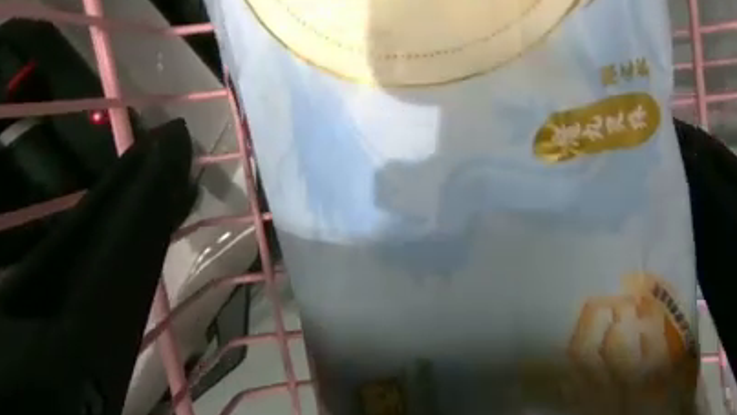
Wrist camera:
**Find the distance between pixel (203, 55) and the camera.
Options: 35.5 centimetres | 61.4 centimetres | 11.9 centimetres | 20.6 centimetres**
61.4 centimetres

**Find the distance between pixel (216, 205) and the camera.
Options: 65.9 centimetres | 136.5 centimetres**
65.9 centimetres

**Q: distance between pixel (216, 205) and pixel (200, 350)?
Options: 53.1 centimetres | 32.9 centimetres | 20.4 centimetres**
20.4 centimetres

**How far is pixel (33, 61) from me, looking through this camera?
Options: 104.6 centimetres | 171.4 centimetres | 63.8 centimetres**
63.8 centimetres

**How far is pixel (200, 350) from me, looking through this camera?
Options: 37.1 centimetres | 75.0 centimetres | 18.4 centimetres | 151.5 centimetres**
75.0 centimetres

